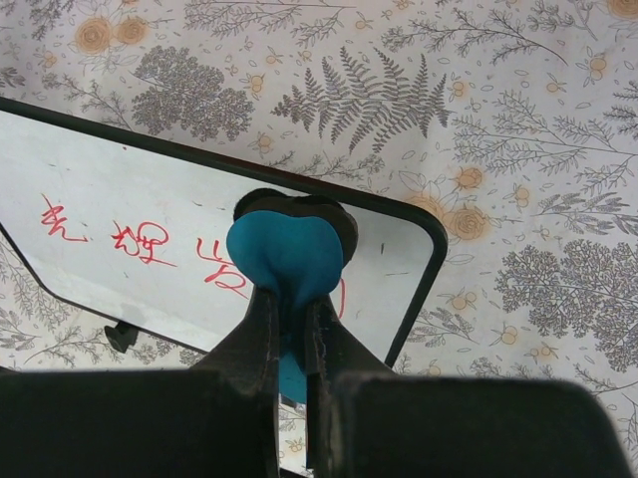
<question>The spot at pixel column 199, row 226 and the spot at pixel column 77, row 363: which is further from the camera?
A. the spot at pixel column 77, row 363
B. the spot at pixel column 199, row 226</question>
<answer>A.</answer>
<question>How much extra distance from the camera does the spot at pixel column 220, row 357 have compared with the spot at pixel column 108, row 388?
A. 0.080 m
B. 0.051 m</question>
<answer>B.</answer>
<question>When you look at this photo, can you tell me which of the two, the spot at pixel column 43, row 264 or the spot at pixel column 355, row 270, is positioned farther away from the camera that took it?
A. the spot at pixel column 355, row 270
B. the spot at pixel column 43, row 264</question>
<answer>B.</answer>
